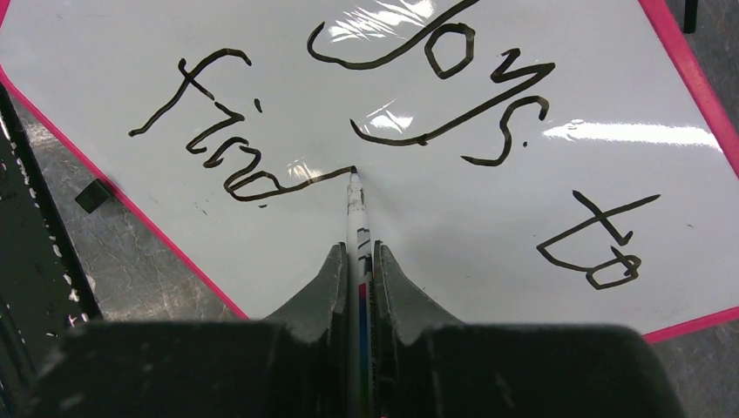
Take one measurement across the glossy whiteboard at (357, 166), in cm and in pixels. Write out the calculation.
Actual span ≈ 32.7 cm
Endpoints: (93, 166), (728, 166)
Span in pixels = 728 - 93 = 635 px
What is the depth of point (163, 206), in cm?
23.7
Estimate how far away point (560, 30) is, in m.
0.141
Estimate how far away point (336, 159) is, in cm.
19.0
